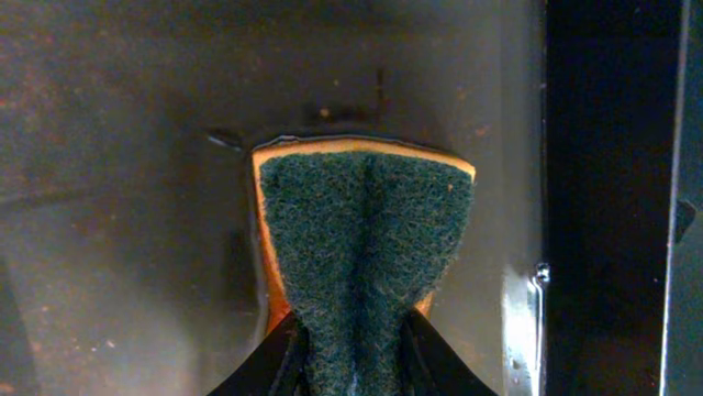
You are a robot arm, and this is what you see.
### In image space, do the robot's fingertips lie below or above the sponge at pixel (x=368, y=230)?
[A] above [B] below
B

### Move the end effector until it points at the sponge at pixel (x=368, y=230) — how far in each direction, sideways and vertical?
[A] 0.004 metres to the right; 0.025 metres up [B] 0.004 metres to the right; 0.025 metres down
A

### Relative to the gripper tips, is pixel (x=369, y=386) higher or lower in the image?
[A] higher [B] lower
B

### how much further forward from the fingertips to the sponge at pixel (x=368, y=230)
0.007 metres

